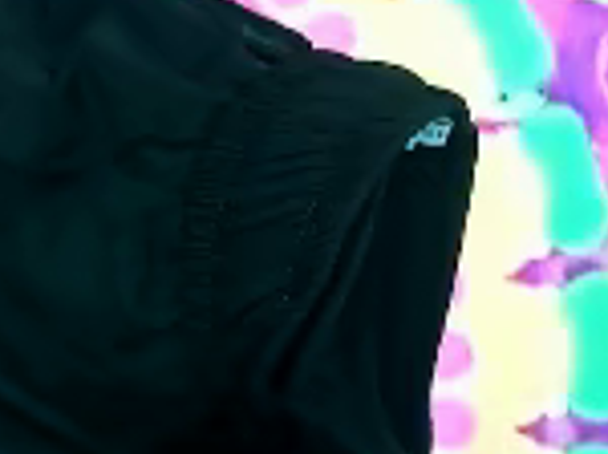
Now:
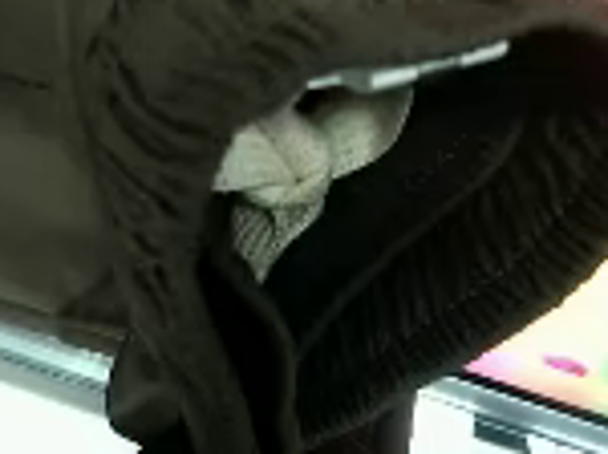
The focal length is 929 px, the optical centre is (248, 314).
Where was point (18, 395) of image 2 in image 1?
out of view
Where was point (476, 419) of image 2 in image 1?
out of view
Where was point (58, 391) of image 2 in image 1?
out of view
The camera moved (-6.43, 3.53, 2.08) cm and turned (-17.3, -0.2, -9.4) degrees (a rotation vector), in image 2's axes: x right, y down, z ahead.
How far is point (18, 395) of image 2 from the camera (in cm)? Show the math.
In image 1: out of view, so can't triangulate
Depth by eye ~ 48.4 cm
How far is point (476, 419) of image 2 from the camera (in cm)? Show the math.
In image 1: out of view, so can't triangulate
Depth by eye ~ 42.2 cm
